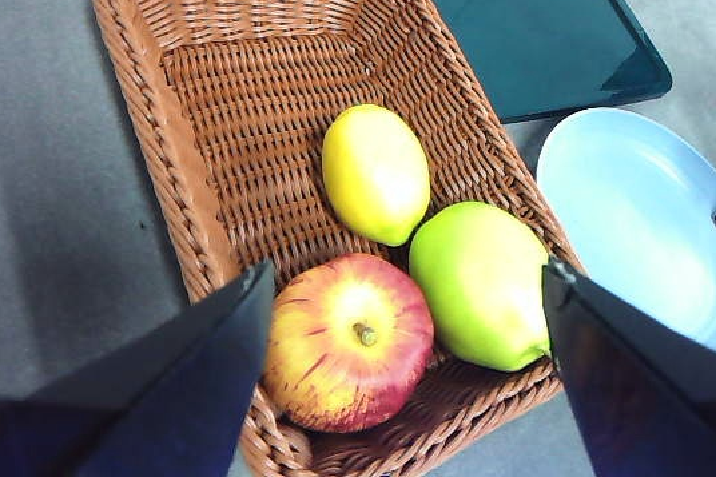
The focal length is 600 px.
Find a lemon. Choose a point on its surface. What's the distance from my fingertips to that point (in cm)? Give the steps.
Where the fingertips would meet: at (409, 279), depth ≈ 13.3 cm
Lemon: at (376, 173), depth ≈ 30.5 cm
Forward = object depth - fingertip depth = 30.5 - 13.3 = 17.2 cm
Right of the fingertips ≈ -1.7 cm
Down from the fingertips ≈ -1.9 cm
Total distance = √(forward² + right² + down²) = √(17.2² + (-1.7)² + (-1.9)²) = 17.4 cm
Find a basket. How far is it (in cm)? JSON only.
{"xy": [160, 103], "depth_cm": 28.0}
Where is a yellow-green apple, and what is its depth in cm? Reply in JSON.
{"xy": [482, 285], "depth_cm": 27.9}
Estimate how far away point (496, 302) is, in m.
0.28
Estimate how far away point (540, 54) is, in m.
0.50
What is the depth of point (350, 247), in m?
0.34
